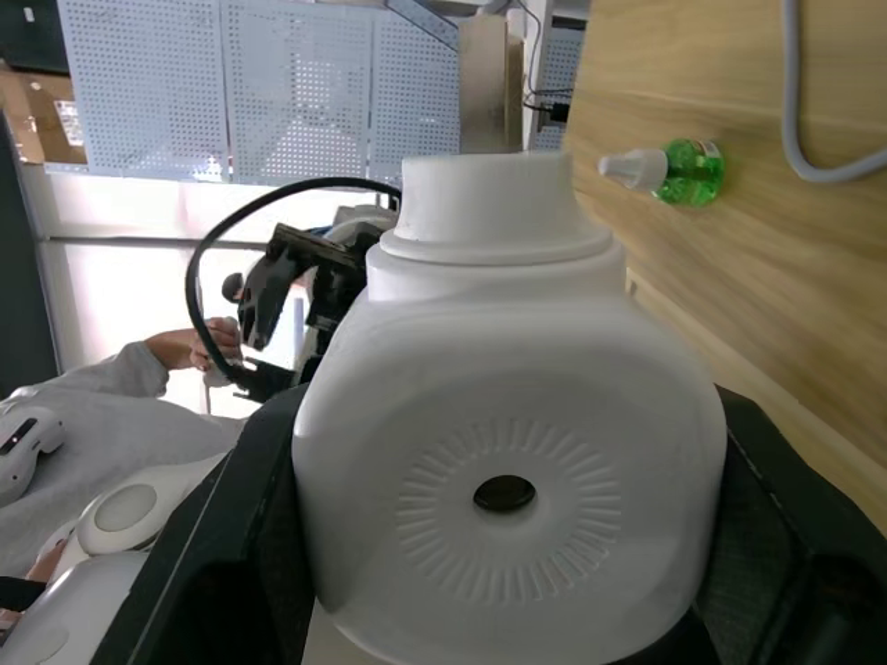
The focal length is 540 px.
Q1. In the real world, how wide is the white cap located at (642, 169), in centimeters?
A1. roughly 2.5 centimetres

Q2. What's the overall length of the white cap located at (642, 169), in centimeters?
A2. Roughly 4.7 centimetres.

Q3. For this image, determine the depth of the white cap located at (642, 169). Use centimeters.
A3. Close to 36.5 centimetres.

